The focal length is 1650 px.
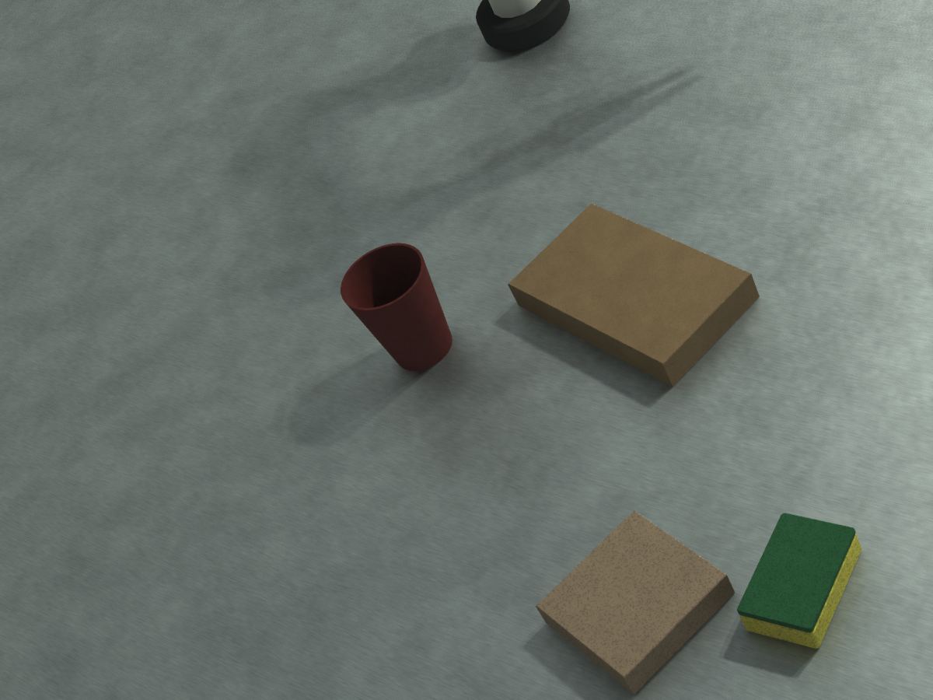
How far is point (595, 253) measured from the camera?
166.7 cm

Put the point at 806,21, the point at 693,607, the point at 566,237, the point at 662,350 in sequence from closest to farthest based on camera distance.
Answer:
1. the point at 693,607
2. the point at 662,350
3. the point at 566,237
4. the point at 806,21

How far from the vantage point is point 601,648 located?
4.450ft

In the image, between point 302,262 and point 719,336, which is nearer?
point 719,336

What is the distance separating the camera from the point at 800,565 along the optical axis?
133.5 centimetres

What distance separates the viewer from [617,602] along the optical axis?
1381mm

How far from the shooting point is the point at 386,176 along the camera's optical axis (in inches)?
76.49

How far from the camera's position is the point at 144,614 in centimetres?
161.6

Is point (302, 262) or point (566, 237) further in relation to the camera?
point (302, 262)

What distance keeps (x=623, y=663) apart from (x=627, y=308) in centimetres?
39.4

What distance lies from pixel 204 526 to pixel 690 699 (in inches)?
22.44

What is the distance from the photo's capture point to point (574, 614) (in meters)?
1.389

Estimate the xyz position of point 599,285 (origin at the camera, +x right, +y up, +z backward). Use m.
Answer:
(0.132, 0.064, -1.634)

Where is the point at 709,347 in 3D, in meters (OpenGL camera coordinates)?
(0.231, 0.003, -1.568)

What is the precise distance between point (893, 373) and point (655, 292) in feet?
0.817

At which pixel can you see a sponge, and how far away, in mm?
[799,579], 1326 mm

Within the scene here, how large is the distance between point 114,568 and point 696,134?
767 millimetres

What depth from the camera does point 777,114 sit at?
5.761ft
